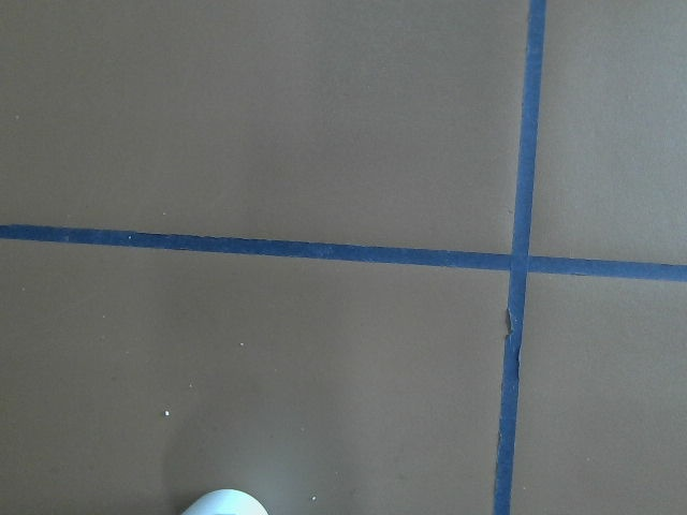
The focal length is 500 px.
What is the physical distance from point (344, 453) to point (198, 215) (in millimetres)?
177

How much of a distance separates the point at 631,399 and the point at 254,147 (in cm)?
28.1

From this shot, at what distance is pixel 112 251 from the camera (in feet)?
1.046

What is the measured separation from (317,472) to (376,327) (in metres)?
0.099

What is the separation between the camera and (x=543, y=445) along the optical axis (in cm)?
30.7

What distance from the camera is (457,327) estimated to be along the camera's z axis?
1.013 feet

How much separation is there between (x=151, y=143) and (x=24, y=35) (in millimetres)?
110

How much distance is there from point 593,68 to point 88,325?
1.166ft

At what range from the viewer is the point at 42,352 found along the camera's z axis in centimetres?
32.2

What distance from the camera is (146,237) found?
0.318 meters

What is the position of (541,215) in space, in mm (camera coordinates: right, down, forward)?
(121, -25, 305)

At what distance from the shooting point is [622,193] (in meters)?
0.303

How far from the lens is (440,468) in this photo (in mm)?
310

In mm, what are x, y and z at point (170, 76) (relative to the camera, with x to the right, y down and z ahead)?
(-111, -114, 315)

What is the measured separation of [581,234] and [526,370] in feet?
0.297

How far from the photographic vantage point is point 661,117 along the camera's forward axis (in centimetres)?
30.1

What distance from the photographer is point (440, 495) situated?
0.311 meters

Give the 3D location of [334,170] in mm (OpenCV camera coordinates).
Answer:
(-7, -54, 311)
